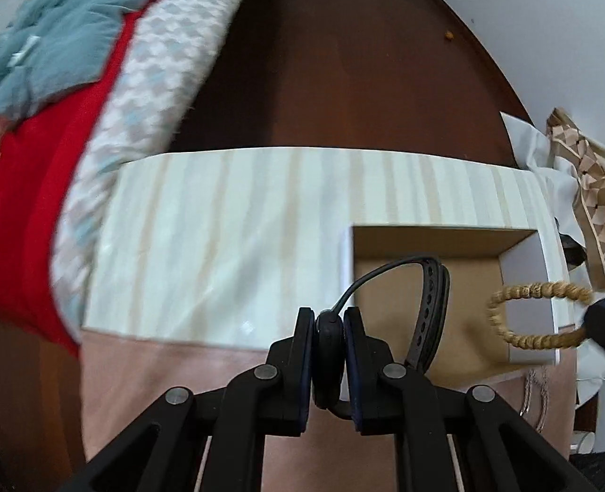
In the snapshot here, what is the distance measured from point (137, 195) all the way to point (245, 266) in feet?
0.53

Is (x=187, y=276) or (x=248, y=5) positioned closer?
(x=187, y=276)

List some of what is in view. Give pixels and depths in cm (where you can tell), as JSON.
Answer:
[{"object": "silver chain", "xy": [537, 392]}, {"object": "open white cardboard box", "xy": [346, 255]}, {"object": "striped cloth", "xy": [230, 241], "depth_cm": 26.7}, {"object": "bracelet", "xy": [537, 316]}, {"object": "pink table mat", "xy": [145, 373], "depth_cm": 22.4}]

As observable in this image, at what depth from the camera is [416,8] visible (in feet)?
3.96

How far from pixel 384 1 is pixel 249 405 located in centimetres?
197.4

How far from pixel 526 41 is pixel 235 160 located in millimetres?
1206

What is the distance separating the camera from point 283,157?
0.978 ft

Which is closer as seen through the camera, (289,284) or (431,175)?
(289,284)

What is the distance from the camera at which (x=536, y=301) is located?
184 mm

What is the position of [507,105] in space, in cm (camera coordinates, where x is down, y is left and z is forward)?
(-59.5, -85.3, 88.5)

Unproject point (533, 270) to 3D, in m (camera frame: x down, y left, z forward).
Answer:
(0.023, -0.198, 0.191)

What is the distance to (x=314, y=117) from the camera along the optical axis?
0.87 meters

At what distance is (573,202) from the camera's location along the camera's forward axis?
1.674 ft

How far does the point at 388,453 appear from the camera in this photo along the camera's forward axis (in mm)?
196

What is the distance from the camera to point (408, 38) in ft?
3.47

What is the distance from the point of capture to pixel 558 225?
1.631ft

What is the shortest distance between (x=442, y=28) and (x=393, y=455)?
1791 millimetres

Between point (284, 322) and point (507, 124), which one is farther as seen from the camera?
point (507, 124)
